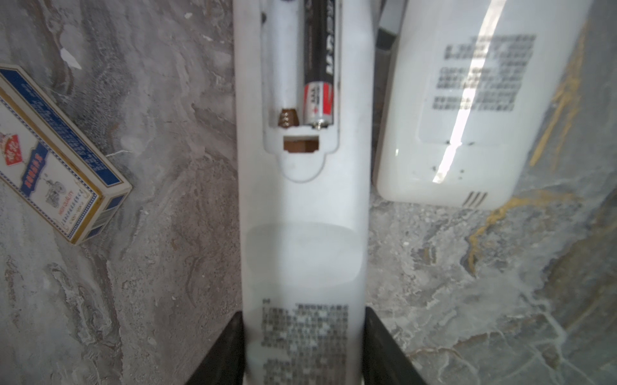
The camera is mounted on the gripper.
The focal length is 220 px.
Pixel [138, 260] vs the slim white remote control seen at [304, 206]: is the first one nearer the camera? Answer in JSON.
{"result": false}
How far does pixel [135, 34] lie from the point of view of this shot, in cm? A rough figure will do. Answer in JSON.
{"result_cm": 11}
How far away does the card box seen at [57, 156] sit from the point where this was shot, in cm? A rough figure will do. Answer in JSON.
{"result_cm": 12}
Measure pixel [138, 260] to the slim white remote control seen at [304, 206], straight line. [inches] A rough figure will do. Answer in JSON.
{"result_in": 6}
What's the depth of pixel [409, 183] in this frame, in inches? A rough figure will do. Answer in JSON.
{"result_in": 4}
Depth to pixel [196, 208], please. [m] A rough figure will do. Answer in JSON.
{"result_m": 0.14}
